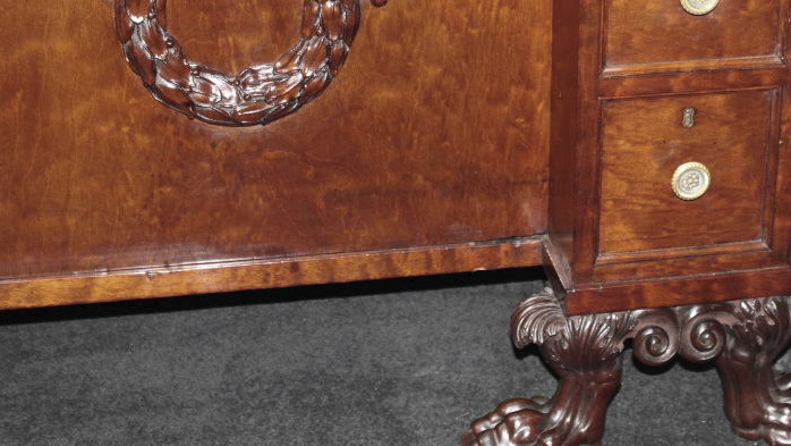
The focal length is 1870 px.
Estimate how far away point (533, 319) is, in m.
2.24
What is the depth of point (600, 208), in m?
2.19
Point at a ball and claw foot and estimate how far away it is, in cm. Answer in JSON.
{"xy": [772, 390], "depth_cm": 236.5}
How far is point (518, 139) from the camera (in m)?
2.27
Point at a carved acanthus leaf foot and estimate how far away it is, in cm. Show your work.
Location: (575, 371)
Opposite edges: (520, 444), (600, 314)
Apparent size = sqrt((600 - 520)^2 + (444 - 314)^2) = 153 px
Real size ≈ 18.5 cm
Depth = focal length * real size / apparent size = 1870 * 18.5 / 153 = 226.1 cm
